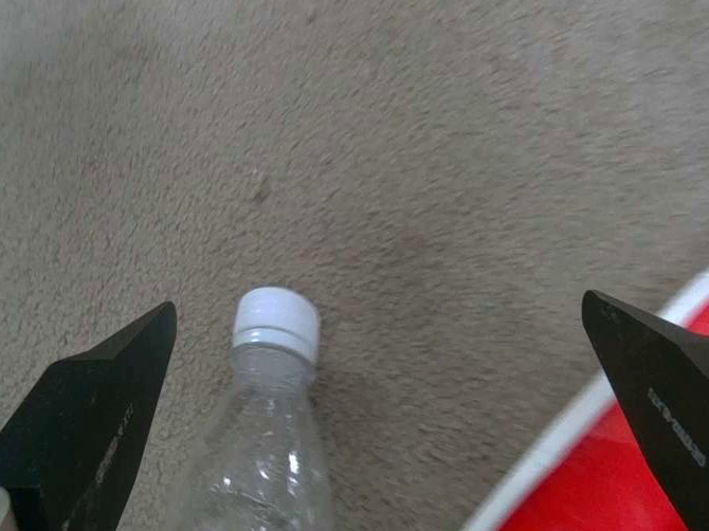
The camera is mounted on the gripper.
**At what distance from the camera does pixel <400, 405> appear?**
217 millimetres

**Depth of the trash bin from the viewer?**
trash bin not found

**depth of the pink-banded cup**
not visible

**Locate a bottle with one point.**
<257, 517>

